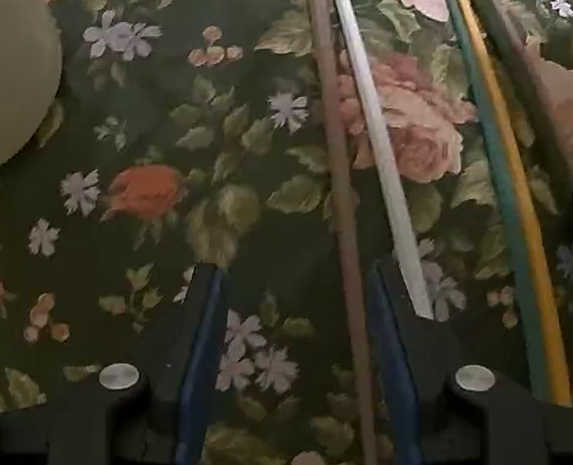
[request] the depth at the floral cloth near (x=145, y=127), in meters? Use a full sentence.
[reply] The depth of the floral cloth near (x=145, y=127) is 0.167 meters.
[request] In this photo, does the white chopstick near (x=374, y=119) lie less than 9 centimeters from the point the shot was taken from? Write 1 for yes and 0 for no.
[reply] 0
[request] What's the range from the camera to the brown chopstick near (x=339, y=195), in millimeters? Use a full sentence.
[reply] The range from the camera to the brown chopstick near (x=339, y=195) is 168 millimeters.
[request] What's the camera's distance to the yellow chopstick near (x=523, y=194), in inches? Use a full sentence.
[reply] Along the camera's viewing axis, the yellow chopstick near (x=523, y=194) is 6.8 inches out.
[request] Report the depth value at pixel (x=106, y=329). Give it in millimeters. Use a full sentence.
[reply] From where the picture was taken, pixel (x=106, y=329) is about 148 millimeters away.
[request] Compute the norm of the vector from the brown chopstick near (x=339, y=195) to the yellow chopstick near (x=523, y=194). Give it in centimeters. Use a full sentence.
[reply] The brown chopstick near (x=339, y=195) and the yellow chopstick near (x=523, y=194) are 6.8 centimeters apart.
